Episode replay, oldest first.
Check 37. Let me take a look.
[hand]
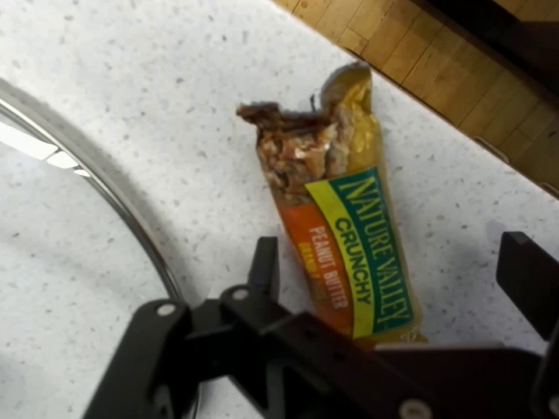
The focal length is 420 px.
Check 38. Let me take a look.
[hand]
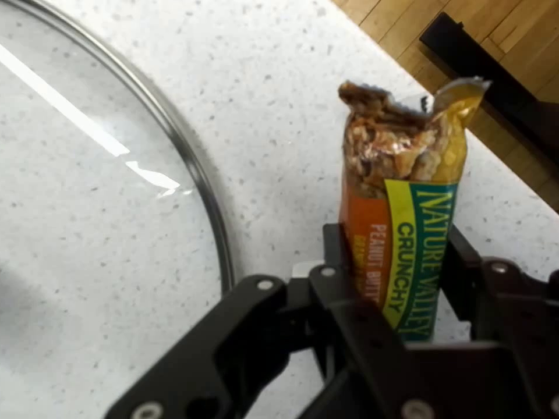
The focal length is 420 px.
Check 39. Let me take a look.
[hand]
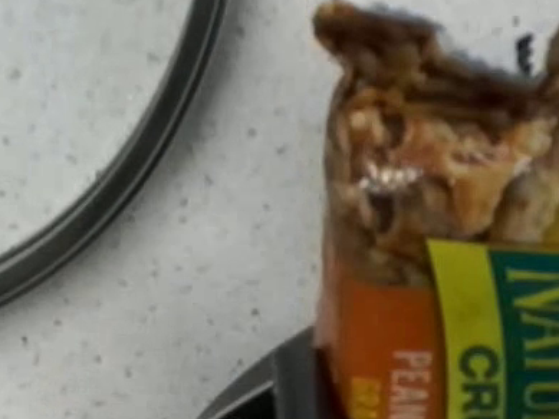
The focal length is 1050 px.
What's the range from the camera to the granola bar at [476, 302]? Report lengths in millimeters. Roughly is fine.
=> 135
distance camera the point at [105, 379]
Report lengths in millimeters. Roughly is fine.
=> 299
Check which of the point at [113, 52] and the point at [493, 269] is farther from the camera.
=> point at [113, 52]
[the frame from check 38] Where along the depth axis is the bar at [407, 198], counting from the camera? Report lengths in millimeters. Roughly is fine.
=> 134
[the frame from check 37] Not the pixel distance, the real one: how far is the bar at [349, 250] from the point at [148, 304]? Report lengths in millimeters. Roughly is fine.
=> 67
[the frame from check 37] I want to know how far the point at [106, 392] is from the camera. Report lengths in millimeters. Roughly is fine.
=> 83
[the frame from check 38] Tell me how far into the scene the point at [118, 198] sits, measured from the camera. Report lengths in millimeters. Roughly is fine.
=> 211
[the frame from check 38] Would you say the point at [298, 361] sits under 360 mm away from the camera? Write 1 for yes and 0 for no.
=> 1
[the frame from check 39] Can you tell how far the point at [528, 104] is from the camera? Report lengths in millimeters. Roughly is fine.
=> 130
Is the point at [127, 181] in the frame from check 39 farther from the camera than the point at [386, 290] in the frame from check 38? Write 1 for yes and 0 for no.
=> 1
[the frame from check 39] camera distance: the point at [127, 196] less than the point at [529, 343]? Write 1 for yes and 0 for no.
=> 0
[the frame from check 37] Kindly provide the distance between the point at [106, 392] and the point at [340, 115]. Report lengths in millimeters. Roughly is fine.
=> 95
